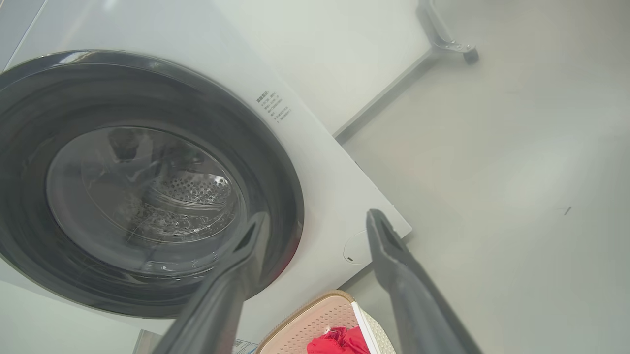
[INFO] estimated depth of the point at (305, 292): 64.6cm
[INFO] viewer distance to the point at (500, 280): 40.2cm
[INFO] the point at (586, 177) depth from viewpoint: 35.7cm
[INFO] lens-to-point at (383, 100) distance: 101.1cm
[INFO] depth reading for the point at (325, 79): 90.8cm
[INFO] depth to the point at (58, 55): 25.4cm
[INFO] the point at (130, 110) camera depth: 30.7cm
